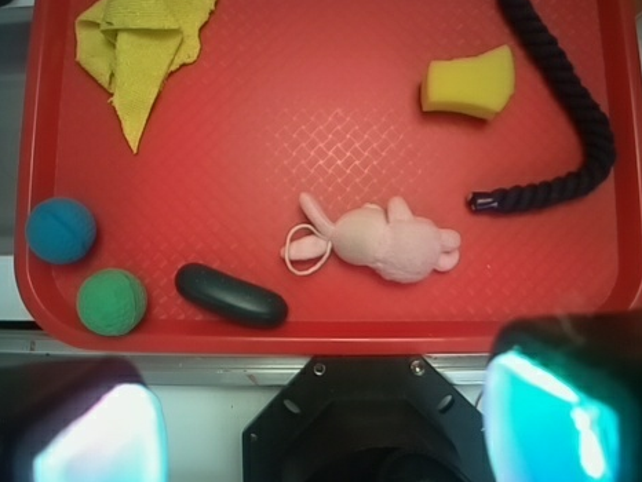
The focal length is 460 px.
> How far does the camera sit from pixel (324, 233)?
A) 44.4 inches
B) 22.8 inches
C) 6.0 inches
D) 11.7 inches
D) 11.7 inches
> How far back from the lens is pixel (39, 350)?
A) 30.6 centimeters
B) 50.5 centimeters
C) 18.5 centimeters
A) 30.6 centimeters
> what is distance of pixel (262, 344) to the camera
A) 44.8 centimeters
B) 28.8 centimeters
B) 28.8 centimeters
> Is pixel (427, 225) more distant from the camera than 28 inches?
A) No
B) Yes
A) No
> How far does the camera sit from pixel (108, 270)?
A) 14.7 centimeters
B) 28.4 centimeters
B) 28.4 centimeters
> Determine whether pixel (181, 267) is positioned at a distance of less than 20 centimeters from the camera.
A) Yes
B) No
B) No
